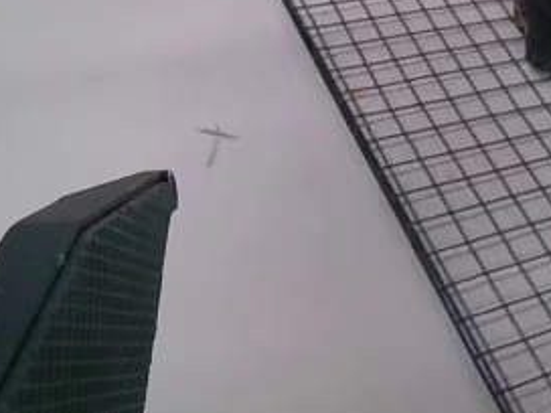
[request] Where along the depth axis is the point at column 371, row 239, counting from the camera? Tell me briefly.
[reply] Close to 26.3 centimeters.
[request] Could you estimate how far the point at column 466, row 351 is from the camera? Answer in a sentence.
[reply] Its depth is about 24.0 centimeters.
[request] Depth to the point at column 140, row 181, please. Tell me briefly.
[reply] Roughly 9.6 centimeters from the viewpoint.
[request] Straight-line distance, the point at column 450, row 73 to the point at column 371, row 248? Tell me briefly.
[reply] Around 9.2 centimeters.
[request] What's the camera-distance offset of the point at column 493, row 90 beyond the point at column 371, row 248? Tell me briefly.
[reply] Something like 4.6 centimeters.
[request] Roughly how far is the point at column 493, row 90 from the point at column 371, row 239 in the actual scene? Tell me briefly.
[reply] Best guess: 9.0 centimeters.
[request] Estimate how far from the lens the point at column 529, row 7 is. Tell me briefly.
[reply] Roughly 29.8 centimeters.
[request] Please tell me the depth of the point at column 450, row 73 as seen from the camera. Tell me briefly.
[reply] Depth: 31.2 centimeters.
